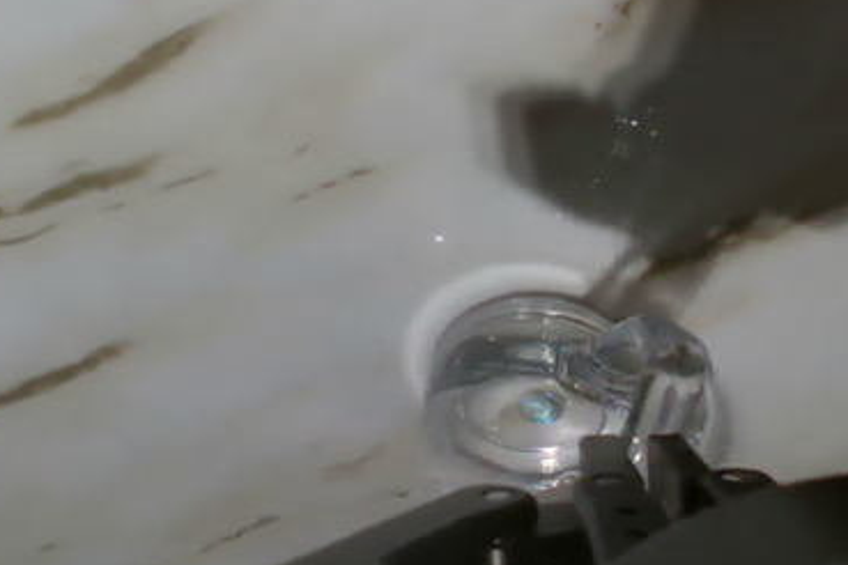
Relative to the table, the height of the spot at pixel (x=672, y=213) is 0.0 inches.
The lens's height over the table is 10.5 inches.
